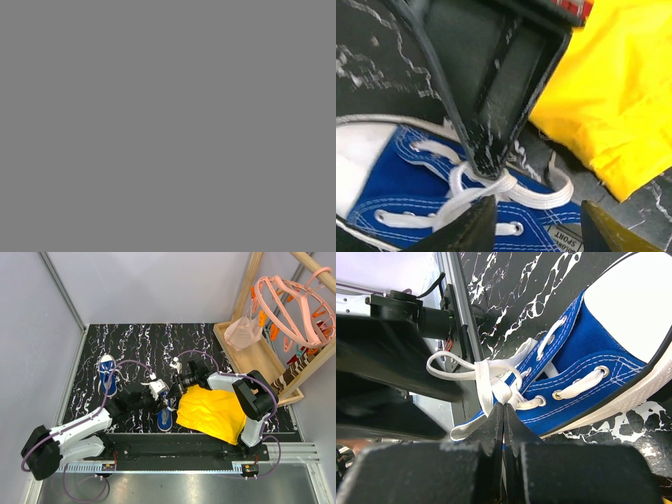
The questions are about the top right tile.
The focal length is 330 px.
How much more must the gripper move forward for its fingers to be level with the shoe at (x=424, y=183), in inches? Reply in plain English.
Along the gripper's pointing direction, the shoe at (x=424, y=183) lies ahead of the fingertips by 1.8 inches.
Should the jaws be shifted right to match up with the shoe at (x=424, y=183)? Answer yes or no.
no
